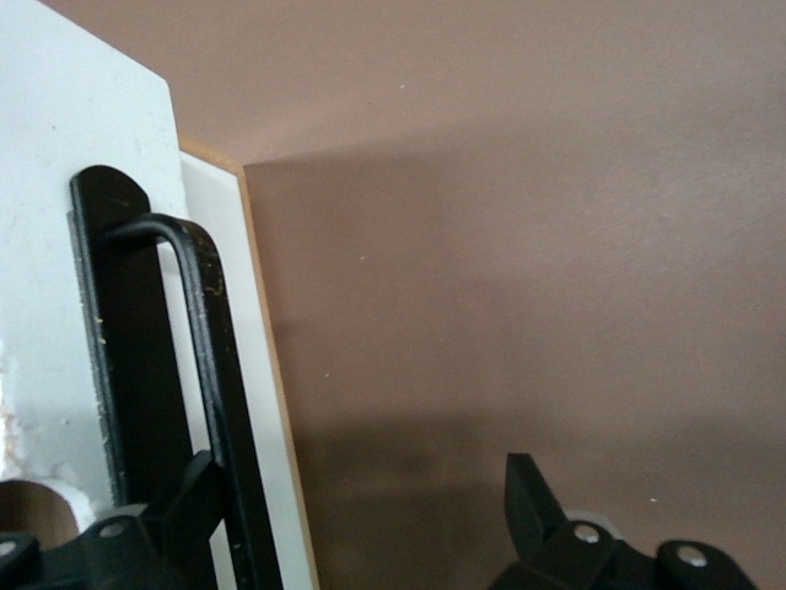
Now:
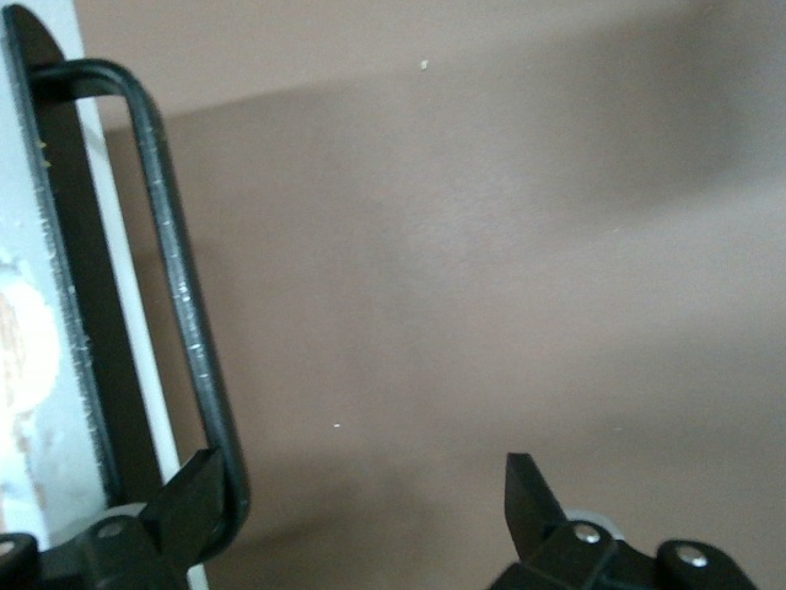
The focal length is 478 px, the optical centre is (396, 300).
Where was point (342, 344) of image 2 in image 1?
[661, 406]
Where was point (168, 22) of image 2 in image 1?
[452, 33]
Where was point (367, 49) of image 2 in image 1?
[703, 31]
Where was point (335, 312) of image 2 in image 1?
[653, 367]
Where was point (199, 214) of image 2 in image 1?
[487, 247]
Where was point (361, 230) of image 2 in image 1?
[690, 266]
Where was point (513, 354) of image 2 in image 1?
out of view
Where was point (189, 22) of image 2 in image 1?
[474, 30]
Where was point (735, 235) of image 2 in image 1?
out of view
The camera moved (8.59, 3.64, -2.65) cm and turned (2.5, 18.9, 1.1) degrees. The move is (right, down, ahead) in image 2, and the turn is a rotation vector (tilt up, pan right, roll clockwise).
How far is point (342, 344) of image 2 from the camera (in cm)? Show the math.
In image 1: (661, 406)
Lens distortion: small
Without the rotation = (661, 406) rotated by (-2.5, -18.9, -1.1) degrees = (485, 412)
Parallax in x = 485 - 342 = 143 px
Pixels from centre = 485 - 396 = 89 px
Depth = (focal length * move right - pixels from centre * move ahead) / parallax = (478 * 8.59 - 89 * (-2.65)) / 143 = (4106.02 - (-235.85)) / 143 = 4341.87 / 143 = 30.4 cm
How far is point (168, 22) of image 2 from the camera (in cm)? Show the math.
In image 1: (452, 33)
Lens distortion: small
Without the rotation = (452, 33) rotated by (-2.5, -18.9, -1.1) degrees = (288, 56)
Parallax in x = 288 - 168 = 120 px
Pixels from centre = 288 - 396 = -108 px
Depth = (focal length * move right - pixels from centre * move ahead) / parallax = (478 * 8.59 - (-108) * (-2.65)) / 120 = (4106.02 - 286.2) / 120 = 3819.82 / 120 = 31.8 cm
